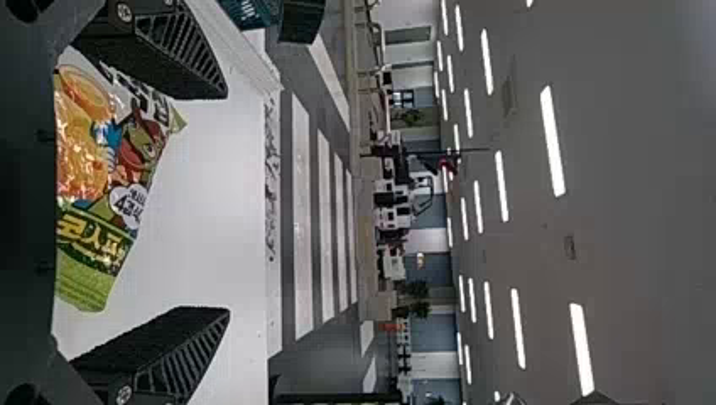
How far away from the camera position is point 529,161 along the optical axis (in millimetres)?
5056

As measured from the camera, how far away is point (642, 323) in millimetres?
2734

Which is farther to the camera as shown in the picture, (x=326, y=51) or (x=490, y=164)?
(x=490, y=164)

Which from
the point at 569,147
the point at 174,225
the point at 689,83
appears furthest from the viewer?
the point at 569,147

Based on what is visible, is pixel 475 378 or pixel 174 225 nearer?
pixel 174 225

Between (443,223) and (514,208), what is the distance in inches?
346.22

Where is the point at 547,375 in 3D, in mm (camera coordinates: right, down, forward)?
(2418, 2295, 4777)

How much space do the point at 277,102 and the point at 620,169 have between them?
2.829 m

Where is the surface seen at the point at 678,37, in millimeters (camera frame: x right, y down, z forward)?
(1908, -992, 2213)

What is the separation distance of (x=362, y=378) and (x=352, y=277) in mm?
1836

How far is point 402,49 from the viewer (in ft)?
44.727

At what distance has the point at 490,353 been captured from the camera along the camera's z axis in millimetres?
8378

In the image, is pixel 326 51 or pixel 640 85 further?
pixel 326 51

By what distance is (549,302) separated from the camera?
4.588m

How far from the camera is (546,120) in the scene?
425.4 cm

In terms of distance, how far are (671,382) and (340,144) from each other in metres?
4.709

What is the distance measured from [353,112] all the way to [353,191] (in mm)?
1529

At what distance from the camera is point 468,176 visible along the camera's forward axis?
32.202 feet

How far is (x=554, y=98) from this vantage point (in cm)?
407.3

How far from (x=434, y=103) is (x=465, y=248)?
566.1 centimetres

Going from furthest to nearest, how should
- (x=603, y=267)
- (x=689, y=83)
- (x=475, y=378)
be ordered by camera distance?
(x=475, y=378) > (x=603, y=267) > (x=689, y=83)

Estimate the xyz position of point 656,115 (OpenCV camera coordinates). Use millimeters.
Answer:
(1963, -575, 2441)

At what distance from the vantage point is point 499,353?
7.552 m
